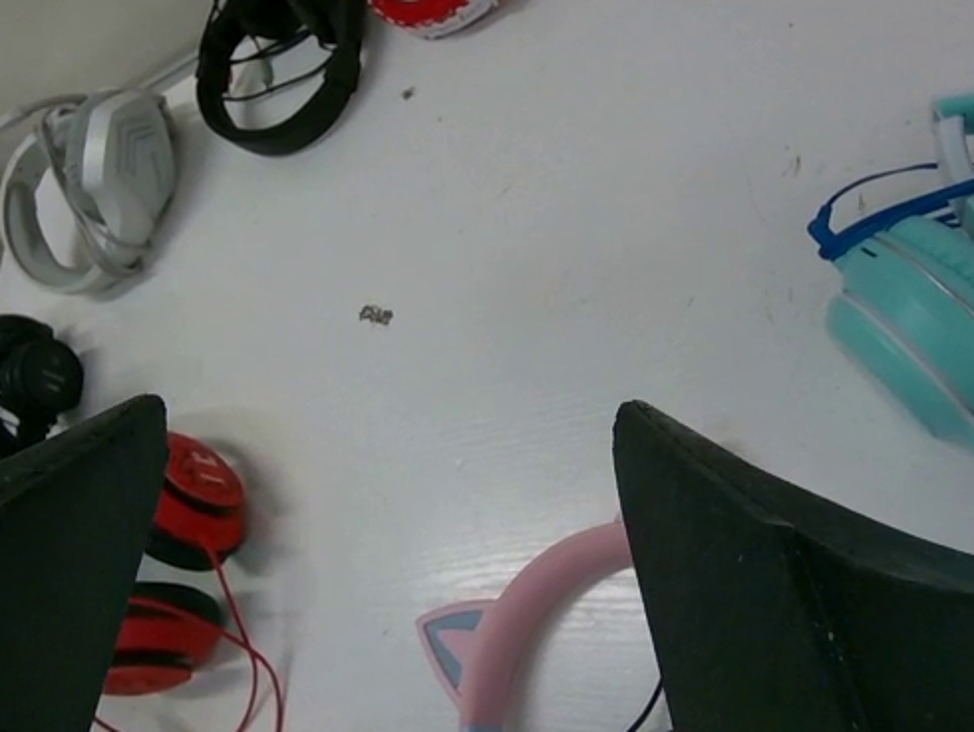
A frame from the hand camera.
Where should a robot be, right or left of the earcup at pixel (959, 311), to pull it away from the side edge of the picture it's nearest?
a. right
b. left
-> b
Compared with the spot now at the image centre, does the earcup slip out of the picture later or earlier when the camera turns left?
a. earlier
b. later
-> a
